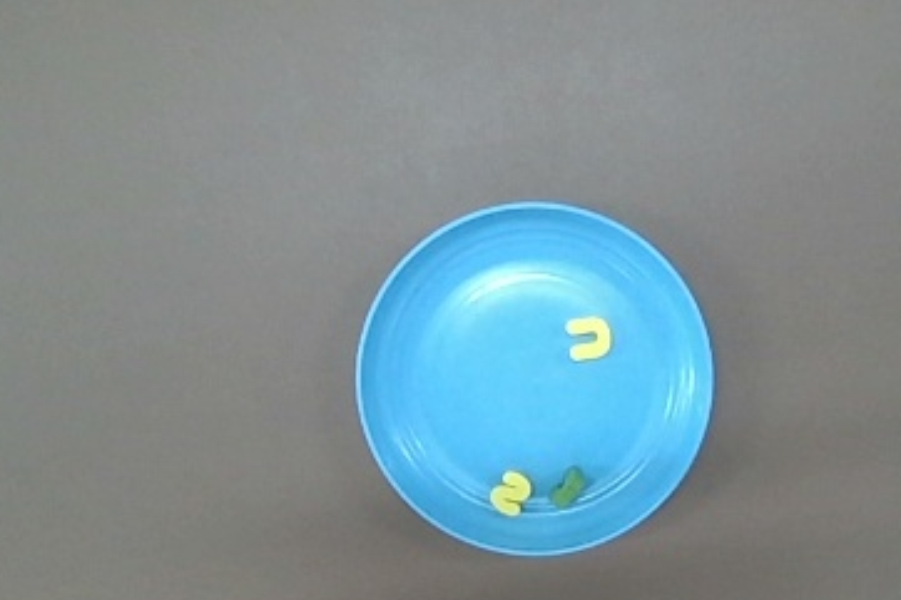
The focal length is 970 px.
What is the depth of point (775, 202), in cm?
54.5
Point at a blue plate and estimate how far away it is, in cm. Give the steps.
Location: (474, 392)
Edges: (357, 378), (713, 378)
Span in the image = 713 − 357 = 356 px
Real span ≈ 19.7 cm
Depth = focal length × real span / span in the image = 970 × 19.7 / 356 = 53.7 cm
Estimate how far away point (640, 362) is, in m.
0.550
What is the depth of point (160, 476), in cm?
57.0
